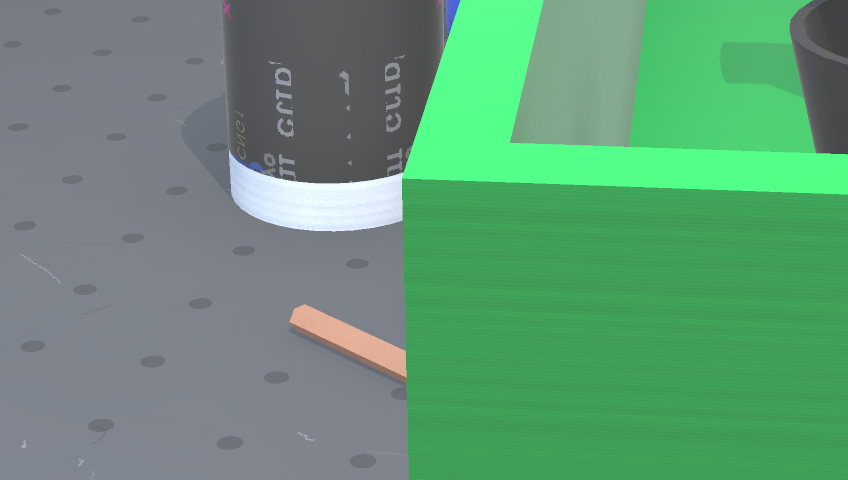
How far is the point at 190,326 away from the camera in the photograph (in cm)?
62.3

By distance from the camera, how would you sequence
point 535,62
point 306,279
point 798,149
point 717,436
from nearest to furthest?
1. point 717,436
2. point 535,62
3. point 306,279
4. point 798,149

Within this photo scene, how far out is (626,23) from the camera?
662 millimetres

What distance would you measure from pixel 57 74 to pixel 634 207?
0.524m

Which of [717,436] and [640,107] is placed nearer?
[717,436]

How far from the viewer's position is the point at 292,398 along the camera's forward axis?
58.7 cm

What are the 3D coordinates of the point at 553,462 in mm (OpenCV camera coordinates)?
(17, 29, 305)

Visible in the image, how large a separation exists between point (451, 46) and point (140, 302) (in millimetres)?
318

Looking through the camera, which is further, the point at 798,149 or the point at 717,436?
the point at 798,149

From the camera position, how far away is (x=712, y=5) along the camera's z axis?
32.64 inches

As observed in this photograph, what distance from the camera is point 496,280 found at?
29.5cm

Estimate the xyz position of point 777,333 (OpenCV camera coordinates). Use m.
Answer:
(0.044, 0.012, 0.293)

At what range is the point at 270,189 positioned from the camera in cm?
67.5

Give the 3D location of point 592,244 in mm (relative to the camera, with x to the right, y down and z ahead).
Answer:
(21, 1, 291)

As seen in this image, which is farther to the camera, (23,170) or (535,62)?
(23,170)

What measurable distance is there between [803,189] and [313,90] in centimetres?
38.0

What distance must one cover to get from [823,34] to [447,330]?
0.264 meters

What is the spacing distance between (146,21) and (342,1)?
8.03 inches

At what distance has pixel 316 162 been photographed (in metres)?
0.665

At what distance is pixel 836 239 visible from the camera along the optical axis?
0.287 meters

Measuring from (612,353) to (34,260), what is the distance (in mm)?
387

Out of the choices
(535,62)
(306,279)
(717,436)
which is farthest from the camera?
(306,279)

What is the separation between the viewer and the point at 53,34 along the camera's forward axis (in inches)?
32.40
